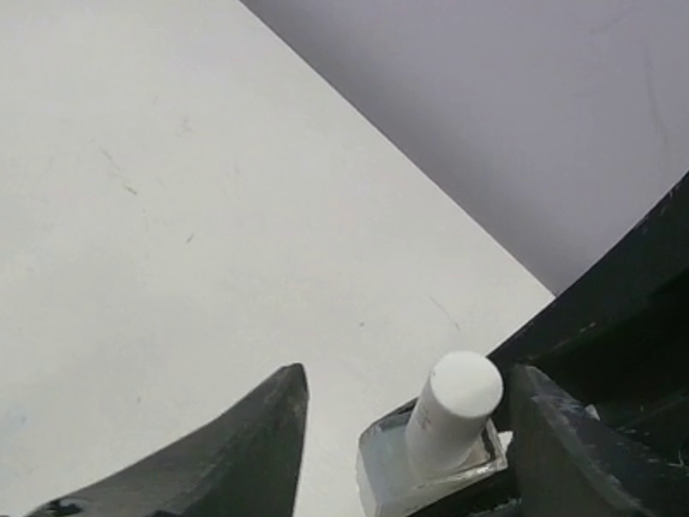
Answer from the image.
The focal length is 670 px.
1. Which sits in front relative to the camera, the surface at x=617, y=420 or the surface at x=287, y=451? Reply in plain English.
The surface at x=287, y=451 is in front.
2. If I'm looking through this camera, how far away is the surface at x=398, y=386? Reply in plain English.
I'd estimate 61.4 centimeters.
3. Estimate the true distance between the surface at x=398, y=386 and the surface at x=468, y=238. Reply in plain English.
Roughly 21.7 centimeters in a straight line.
